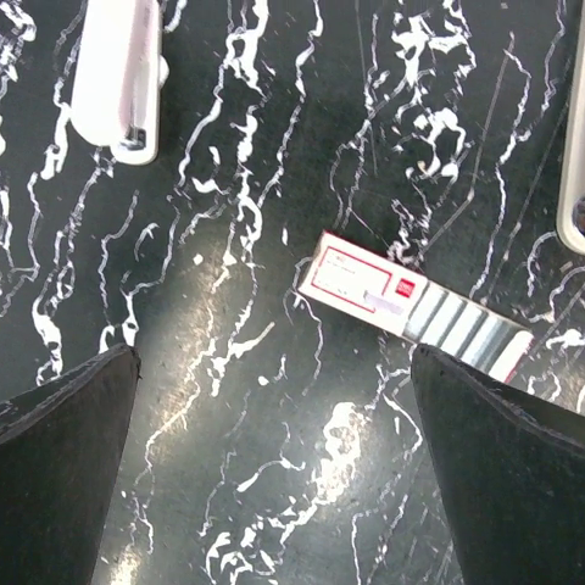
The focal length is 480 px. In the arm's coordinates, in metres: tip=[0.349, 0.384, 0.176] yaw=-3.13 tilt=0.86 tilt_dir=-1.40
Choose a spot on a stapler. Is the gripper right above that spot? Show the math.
Stapler: pixel (121, 66)
Spot straight below the gripper: (323, 321)
Offset right in the picture ≈ -0.105 m
Offset up in the picture ≈ 0.144 m
Picture right, in the arm's axes = (cos(yaw), sin(yaw)) = (cos(-3.13), sin(-3.13)) = (-1.000, -0.012)
Picture up, in the arm's axes = (-sin(yaw), cos(yaw)) = (0.012, -1.000)
Move = offset right · picture right + offset up · picture up = -0.105 · (-1.000, -0.012) + 0.144 · (0.012, -1.000) = (0.107, -0.143) m
Target = tip + move = (0.349, 0.384) + (0.107, -0.143) = (0.456, 0.241) m
Distance to move = √(0.107² + (-0.143)²) = 0.179 m
Lined up (within 0.02 m)? 0.179 ≥ 0.02, so no
